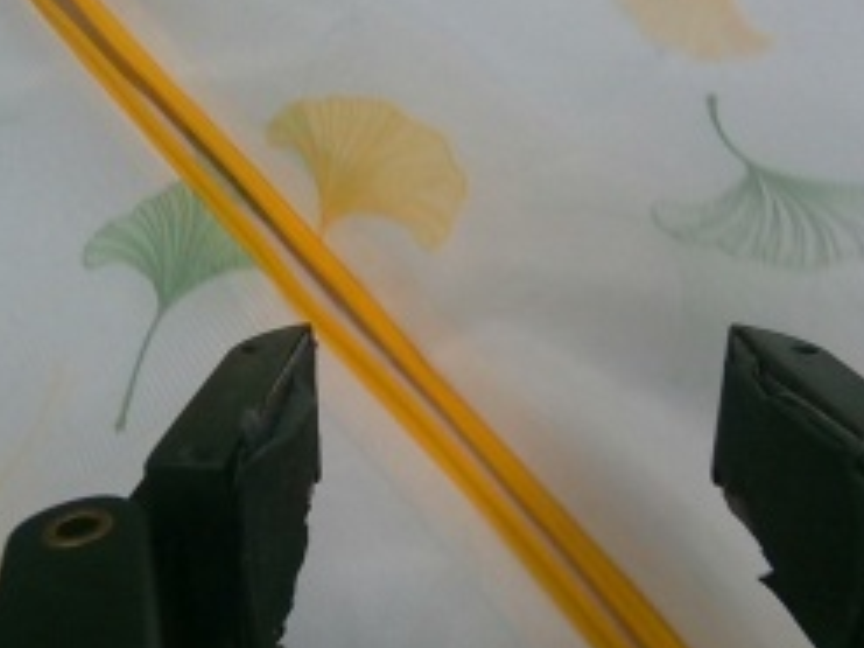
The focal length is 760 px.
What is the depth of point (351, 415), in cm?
15.8
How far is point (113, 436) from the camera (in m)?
0.163
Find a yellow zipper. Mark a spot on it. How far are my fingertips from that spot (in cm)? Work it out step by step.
Where the fingertips would meet: pixel (513, 383), depth ~ 11.2 cm
Yellow zipper: pixel (638, 646), depth ~ 13.2 cm
Ahead = object depth - fingertip depth = 13.2 - 11.2 = 2.0 cm
Right of the fingertips ~ 2.3 cm
Down from the fingertips ~ 4.7 cm
Straight-line distance = sqrt(ahead**2 + right**2 + down**2) = sqrt(2.0**2 + 2.3**2 + 4.7**2) = 5.6 cm
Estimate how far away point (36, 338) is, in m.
0.176
